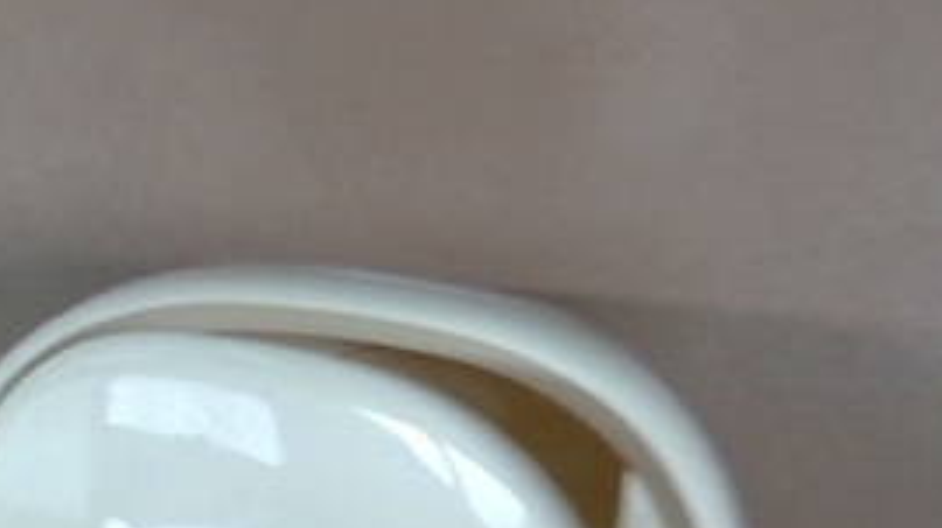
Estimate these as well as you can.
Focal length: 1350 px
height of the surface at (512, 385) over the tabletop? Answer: 13.6 centimeters.
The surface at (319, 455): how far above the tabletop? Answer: 14.2 centimeters.
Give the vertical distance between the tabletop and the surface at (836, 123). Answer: 0.0 centimeters.
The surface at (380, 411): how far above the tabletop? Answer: 14.1 centimeters.
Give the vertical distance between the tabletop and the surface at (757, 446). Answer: 0.0 centimeters.
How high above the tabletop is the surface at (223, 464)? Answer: 14.1 centimeters.
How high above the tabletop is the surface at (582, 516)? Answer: 14.1 centimeters.
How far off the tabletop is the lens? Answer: 34.1 centimeters.
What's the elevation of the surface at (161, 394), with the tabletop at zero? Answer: 14.0 centimeters.
